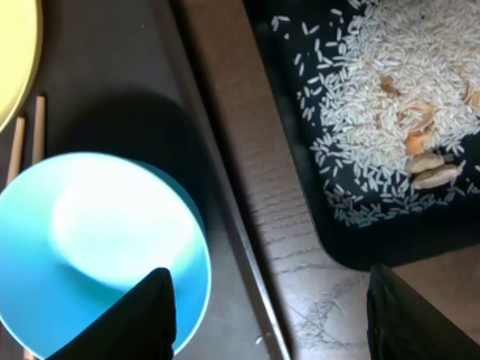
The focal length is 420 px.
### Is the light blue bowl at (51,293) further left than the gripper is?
yes

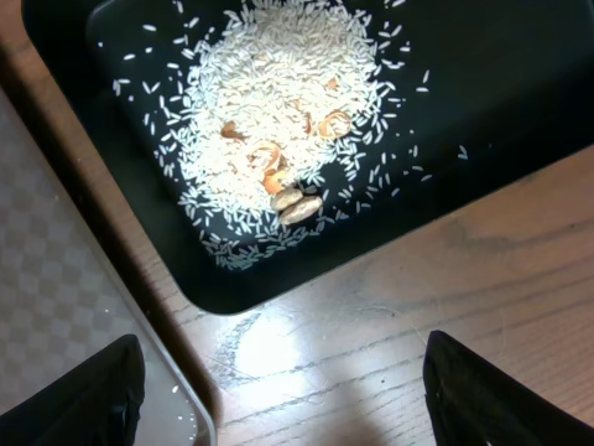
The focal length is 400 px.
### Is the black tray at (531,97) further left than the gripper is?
no

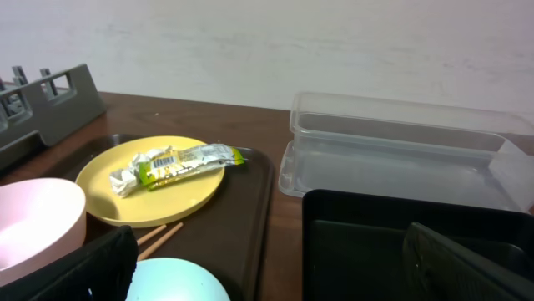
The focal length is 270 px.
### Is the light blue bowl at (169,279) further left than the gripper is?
yes

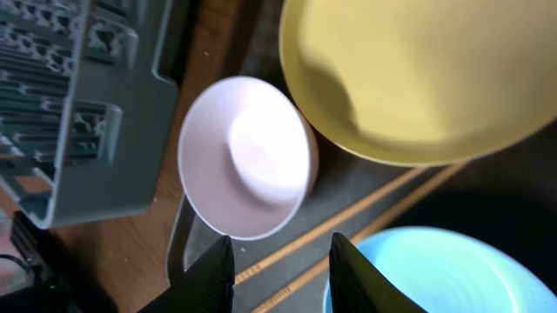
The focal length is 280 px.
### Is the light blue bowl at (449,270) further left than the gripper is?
no

